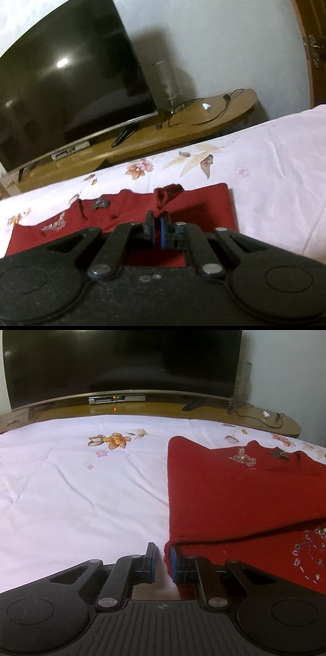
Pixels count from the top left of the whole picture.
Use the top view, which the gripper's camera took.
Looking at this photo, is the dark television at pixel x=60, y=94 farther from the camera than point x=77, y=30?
Yes.
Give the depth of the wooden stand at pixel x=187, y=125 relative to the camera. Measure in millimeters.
Approximately 759 millimeters.
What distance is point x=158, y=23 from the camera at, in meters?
Its depth is about 0.798 meters.
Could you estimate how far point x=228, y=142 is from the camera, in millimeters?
About 386 millimeters from the camera.
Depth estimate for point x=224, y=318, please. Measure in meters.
Maybe 0.034 meters.
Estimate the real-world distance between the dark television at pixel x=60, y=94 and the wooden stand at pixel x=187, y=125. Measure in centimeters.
roughly 60.8 centimeters
